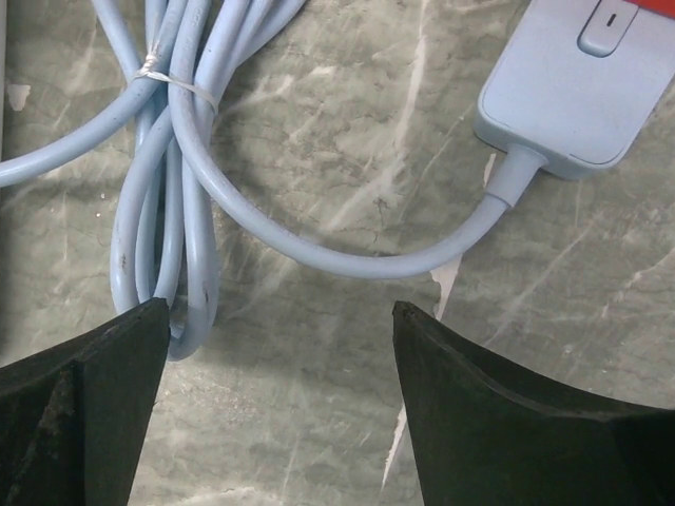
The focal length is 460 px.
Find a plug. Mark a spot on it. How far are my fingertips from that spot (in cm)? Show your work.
Where the fingertips would meet: pixel (278, 308), depth ≈ 14.9 cm
Plug: pixel (594, 55), depth ≈ 13.0 cm
Ahead = object depth - fingertip depth = 13.0 - 14.9 = -1.9 cm
Right of the fingertips ≈ 9.1 cm
Down from the fingertips ≈ -7.5 cm
Straight-line distance = √(ahead² + right² + down²) = √((-1.9)² + 9.1² + (-7.5)²) = 11.9 cm
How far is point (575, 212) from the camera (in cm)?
16.2
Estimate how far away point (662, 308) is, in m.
0.162
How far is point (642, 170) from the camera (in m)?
0.159
